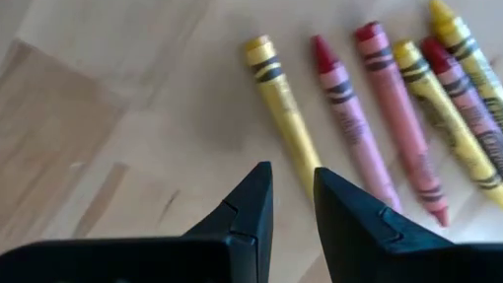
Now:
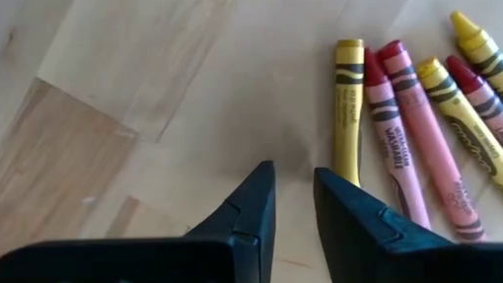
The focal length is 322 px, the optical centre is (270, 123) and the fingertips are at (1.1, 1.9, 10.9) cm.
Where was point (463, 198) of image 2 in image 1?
[425, 168]
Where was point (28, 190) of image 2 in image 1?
[11, 155]
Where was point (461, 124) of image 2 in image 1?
[429, 102]
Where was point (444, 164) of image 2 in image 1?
[411, 138]
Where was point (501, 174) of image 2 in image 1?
[461, 145]
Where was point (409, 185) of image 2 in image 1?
[369, 158]
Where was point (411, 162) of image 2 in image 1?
[371, 138]
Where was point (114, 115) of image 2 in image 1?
[102, 81]
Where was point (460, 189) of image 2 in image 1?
[423, 160]
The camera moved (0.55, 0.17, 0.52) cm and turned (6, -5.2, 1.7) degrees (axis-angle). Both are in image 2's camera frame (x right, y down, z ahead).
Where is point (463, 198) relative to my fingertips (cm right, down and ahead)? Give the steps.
Same point in image 1: (425, 168)
Lens distortion: small
With the camera's turn undone = (425, 168) rotated by (-6, 5.2, -1.7) degrees = (468, 201)
Disparity in x = 468 - 463 = 5 px, too small to triangulate
Estimated depth ≈ 11.1 cm
Right of the camera = (x - centre x) · depth / focal length = (463 - 270) · 11.1 / 322 = 6.7 cm
Down from the camera = (y - centre y) · depth / focal length = (198 - 123) · 11.1 / 322 = 2.6 cm
Offset = (right, down, depth) - fingertips = (6.7, 2.6, 11.1) - (1.1, 1.9, 10.9) = (5.6, 0.7, 0.2) cm
Between the fingers? no
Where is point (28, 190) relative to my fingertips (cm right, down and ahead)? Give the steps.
Same point in image 1: (11, 155)
Lens distortion: small
With the camera's turn undone = (11, 155) rotated by (-6, 5.2, -1.7) degrees = (54, 193)
Disparity in x = 54 - 28 = 26 px
Pixels from centre = 54 - 270 = -216 px
Depth = (focal length · move right - pixels from centre · move ahead) / disparity = (322 · 0.55 - (-216) · 0.52) / 26 = (177.1 - (-112.32)) / 26 = 289.42 / 26 = 11.1 cm
Right of the camera ≈ -8.5 cm
Down from the camera ≈ 2.3 cm
Offset = (right, down, depth) - fingertips = (-8.5, 2.3, 11.1) - (1.1, 1.9, 10.9) = (-9.6, 0.4, 0.2) cm
Between the fingers? no
